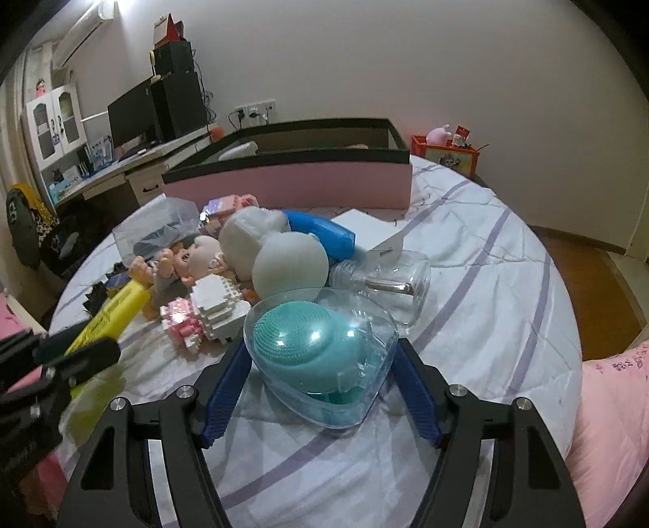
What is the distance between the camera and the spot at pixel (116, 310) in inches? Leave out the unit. 4.3
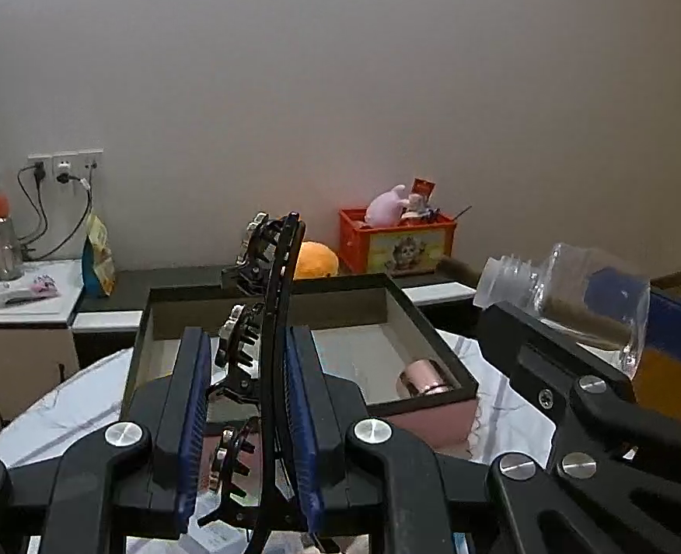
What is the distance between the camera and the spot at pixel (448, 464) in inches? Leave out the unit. 3.2
